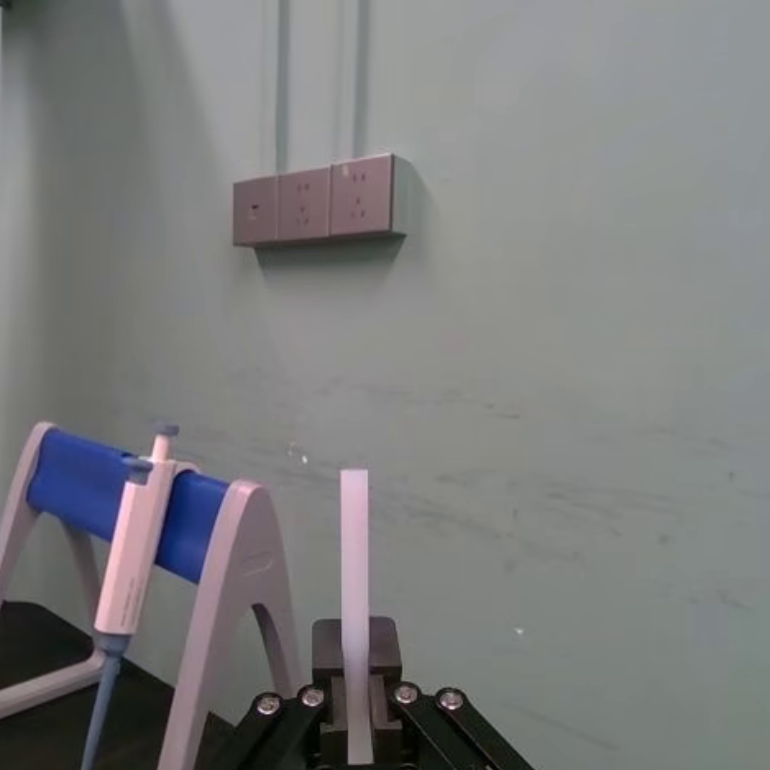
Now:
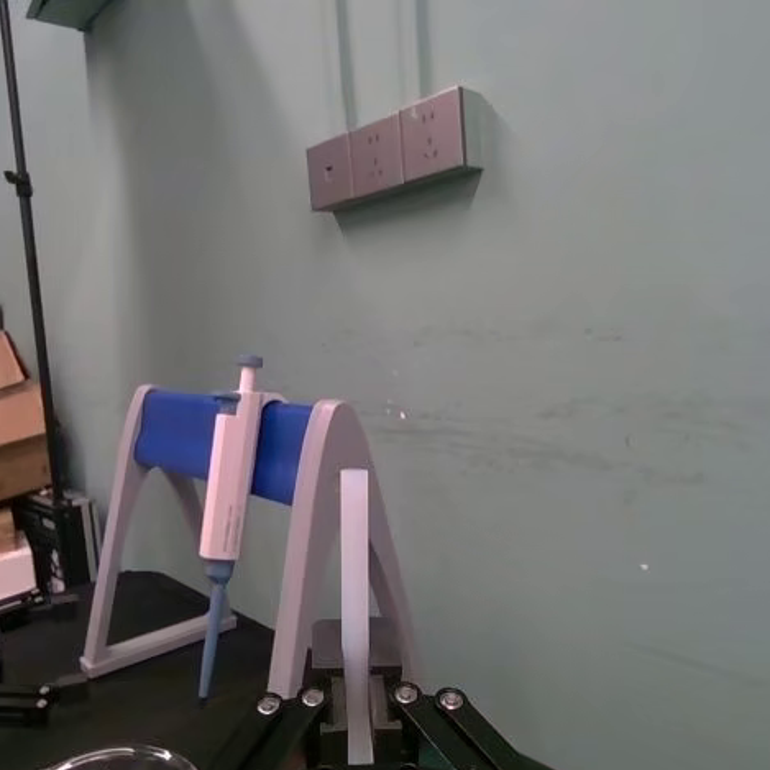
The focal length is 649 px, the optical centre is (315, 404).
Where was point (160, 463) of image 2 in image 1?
[54, 511]
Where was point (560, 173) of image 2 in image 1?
[478, 253]
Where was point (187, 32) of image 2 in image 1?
[119, 35]
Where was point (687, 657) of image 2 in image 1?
[549, 718]
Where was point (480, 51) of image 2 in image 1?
[414, 122]
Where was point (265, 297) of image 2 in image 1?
[174, 321]
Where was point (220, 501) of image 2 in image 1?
[122, 573]
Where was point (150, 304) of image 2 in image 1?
[49, 307]
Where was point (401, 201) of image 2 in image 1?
[323, 250]
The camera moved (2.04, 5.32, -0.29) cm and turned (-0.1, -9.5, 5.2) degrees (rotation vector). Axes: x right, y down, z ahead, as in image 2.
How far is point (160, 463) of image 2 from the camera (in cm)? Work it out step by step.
Same point in image 1: (54, 511)
Lens distortion: small
Corrected for the turn = (54, 511) rotated by (0.1, 9.5, -5.2) degrees = (182, 522)
Parallax in y = 522 - 463 = 59 px
Pixels from centre = 522 - 404 = 118 px
Depth = (focal length * move down - pixels from centre * move ahead) / parallax = (649 * 5.32 - 118 * (-0.29)) / 59 = (3452.68 - (-34.22)) / 59 = 3486.9 / 59 = 59.1 cm
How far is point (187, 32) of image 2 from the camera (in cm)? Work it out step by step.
Same point in image 1: (119, 35)
Lens distortion: small
Corrected for the turn = (119, 35) rotated by (0.1, 9.5, -5.2) degrees = (201, 62)
Parallax in y = 62 - 32 = 30 px
Pixels from centre = 62 - 404 = -342 px
Depth = (focal length * move down - pixels from centre * move ahead) / parallax = (649 * 5.32 - (-342) * (-0.29)) / 30 = (3452.68 - 99.18) / 30 = 3353.5 / 30 = 111.8 cm
